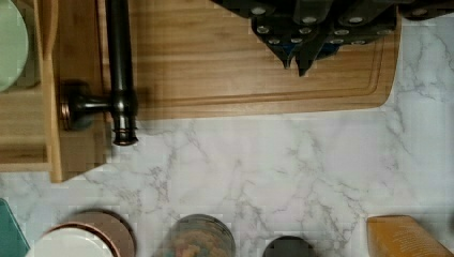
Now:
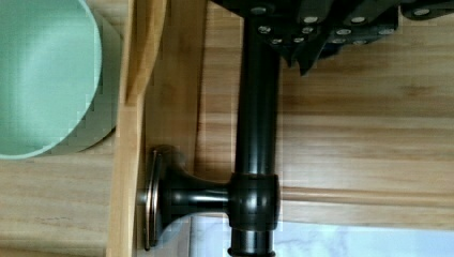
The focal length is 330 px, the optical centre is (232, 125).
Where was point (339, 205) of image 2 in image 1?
[186, 106]
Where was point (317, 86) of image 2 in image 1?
[167, 37]
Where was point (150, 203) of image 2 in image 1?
[64, 110]
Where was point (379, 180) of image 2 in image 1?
[206, 90]
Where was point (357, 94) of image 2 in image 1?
[190, 40]
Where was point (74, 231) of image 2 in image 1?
[34, 136]
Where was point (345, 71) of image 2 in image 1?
[182, 26]
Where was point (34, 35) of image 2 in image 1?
out of view
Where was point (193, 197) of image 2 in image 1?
[84, 105]
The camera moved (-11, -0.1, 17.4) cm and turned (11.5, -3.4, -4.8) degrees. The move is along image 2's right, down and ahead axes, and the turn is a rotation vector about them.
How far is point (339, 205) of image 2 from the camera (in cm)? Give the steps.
In image 1: (186, 106)
Lens distortion: small
Without the rotation = (186, 106) rotated by (-11.5, 3.4, 4.8) degrees = (205, 169)
Parallax in x = 205 - 339 = -134 px
Pixels from centre = 205 - 232 = -27 px
Depth = (focal length × move right - pixels from centre × move ahead) / parallax = (330 × (-11) - (-27) × 17.4) / (-134) = (-3630 - (-469.8)) / (-134) = -3160.2 / (-134) = 23.6 cm
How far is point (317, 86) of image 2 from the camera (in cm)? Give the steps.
In image 1: (167, 37)
Lens distortion: small
Without the rotation = (167, 37) rotated by (-11.5, 3.4, 4.8) degrees = (194, 102)
Parallax in x = 194 - 317 = -123 px
Pixels from centre = 194 - 232 = -38 px
Depth = (focal length × move right - pixels from centre × move ahead) / parallax = (330 × (-11) - (-38) × 17.4) / (-123) = (-3630 - (-661.2)) / (-123) = -2968.8 / (-123) = 24.1 cm
